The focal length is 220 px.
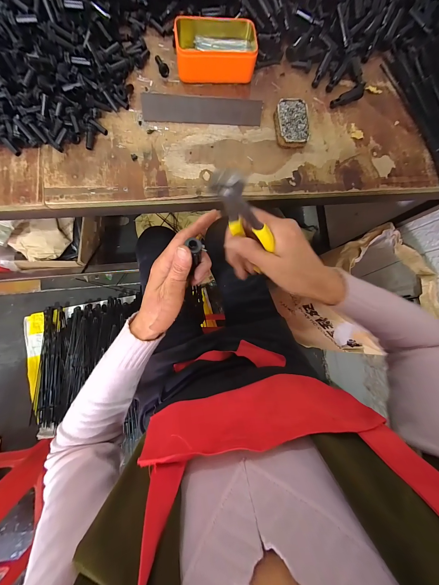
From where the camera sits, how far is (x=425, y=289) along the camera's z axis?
0.57m

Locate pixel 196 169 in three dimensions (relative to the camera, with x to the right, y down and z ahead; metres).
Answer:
(-0.042, -0.227, 0.402)

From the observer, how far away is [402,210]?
64.3cm

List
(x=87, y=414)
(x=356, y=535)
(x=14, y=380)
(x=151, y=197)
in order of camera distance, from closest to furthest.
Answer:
(x=356, y=535) < (x=87, y=414) < (x=151, y=197) < (x=14, y=380)

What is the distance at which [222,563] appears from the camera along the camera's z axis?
0.14m

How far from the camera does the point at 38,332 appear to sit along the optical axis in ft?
3.21

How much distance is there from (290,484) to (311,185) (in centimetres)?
45.4

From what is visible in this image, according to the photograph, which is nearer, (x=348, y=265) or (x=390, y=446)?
(x=390, y=446)

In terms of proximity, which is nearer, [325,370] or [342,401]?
[342,401]

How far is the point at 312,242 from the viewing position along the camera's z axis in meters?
1.06

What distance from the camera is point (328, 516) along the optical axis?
15.8 centimetres

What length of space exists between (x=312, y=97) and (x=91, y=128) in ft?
1.39

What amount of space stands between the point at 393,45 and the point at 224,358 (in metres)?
0.74

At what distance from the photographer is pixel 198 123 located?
40.9 cm

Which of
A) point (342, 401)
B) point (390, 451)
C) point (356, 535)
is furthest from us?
point (342, 401)

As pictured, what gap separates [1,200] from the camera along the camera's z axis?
1.155ft

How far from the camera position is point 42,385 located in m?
0.95

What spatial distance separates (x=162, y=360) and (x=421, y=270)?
0.72 metres

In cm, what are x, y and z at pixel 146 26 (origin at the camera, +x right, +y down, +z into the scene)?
(-13.7, -50.1, 40.9)

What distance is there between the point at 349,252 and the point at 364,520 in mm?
579

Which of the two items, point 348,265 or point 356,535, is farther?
point 348,265

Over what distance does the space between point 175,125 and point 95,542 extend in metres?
0.55

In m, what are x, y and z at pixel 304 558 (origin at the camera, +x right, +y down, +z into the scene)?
(0.054, 0.170, 0.139)
